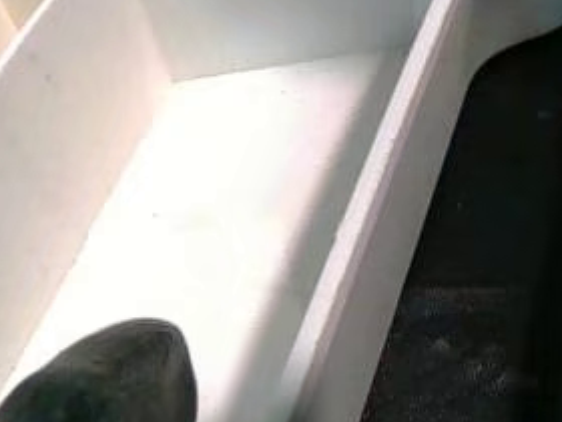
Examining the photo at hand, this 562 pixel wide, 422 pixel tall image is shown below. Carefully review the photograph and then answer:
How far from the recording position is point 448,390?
0.115 m

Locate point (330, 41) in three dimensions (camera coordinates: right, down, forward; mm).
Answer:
(10, -33, 160)

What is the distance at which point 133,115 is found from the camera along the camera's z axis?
159 mm

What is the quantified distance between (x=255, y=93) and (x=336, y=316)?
8.2cm

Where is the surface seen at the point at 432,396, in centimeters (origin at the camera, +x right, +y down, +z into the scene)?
(2.2, 2.6, 11.5)

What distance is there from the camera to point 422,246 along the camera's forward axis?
0.439 feet

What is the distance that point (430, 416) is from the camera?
11.3cm

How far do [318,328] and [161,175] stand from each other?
0.075 m

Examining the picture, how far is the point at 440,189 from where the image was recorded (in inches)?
5.55

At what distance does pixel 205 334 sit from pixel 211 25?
0.202 ft

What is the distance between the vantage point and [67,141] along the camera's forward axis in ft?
0.464

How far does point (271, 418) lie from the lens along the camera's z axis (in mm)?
83

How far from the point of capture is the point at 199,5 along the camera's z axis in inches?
6.15

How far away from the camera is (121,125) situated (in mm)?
155

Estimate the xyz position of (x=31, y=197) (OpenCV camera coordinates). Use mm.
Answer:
(-39, -2, 134)
